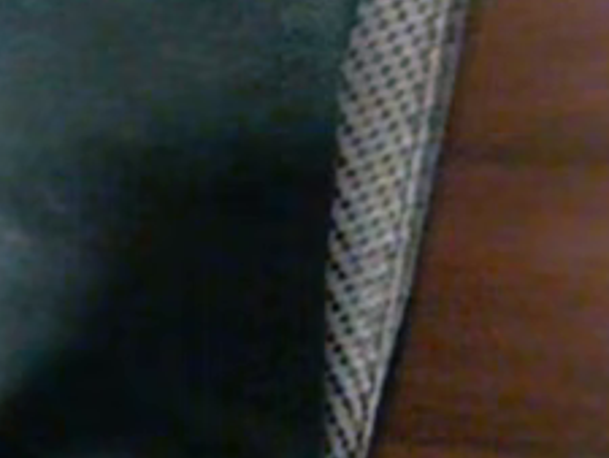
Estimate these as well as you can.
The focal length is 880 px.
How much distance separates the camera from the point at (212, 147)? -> 0.094 m.
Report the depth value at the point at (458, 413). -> 0.098 m.
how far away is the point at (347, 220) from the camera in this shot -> 0.094 m.
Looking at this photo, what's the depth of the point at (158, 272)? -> 0.096 m.
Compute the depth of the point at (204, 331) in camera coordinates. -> 0.097 m.
